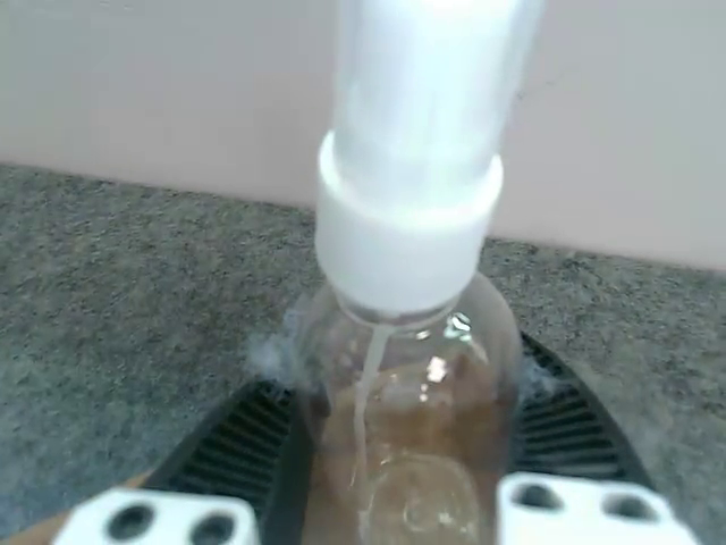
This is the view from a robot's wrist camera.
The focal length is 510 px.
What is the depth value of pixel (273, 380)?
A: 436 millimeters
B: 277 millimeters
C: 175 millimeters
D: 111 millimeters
D
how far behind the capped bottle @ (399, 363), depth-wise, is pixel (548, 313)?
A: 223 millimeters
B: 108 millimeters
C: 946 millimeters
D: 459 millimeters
B
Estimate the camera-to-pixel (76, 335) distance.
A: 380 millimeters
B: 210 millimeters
B
